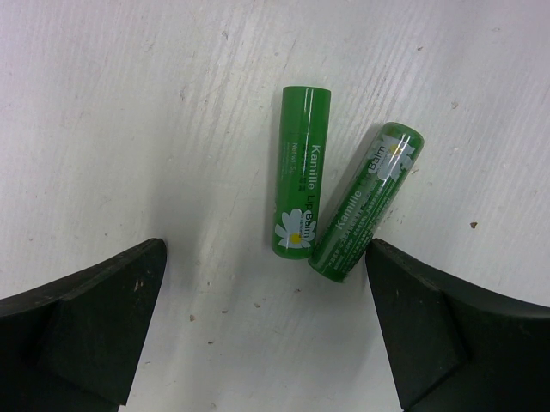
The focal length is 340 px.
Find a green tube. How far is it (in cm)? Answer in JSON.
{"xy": [394, 150], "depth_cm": 12.9}
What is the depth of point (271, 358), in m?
0.164
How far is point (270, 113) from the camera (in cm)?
14.0
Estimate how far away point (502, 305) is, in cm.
7.3
